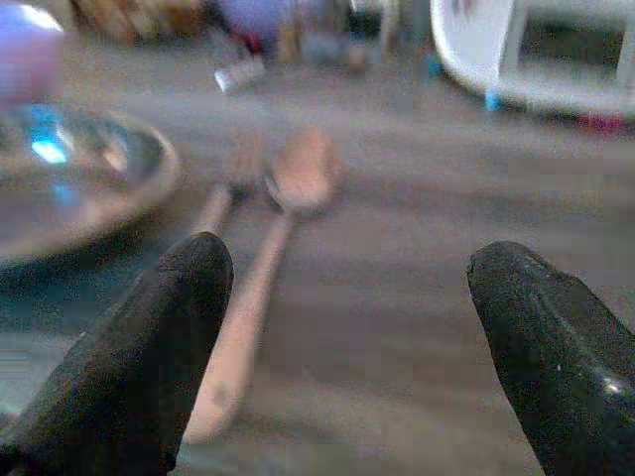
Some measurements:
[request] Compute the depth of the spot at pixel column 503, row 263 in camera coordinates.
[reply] approximately 8.7 cm
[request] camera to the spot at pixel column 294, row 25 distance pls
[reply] approximately 52.4 cm
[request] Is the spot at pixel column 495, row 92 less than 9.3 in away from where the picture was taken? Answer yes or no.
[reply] no
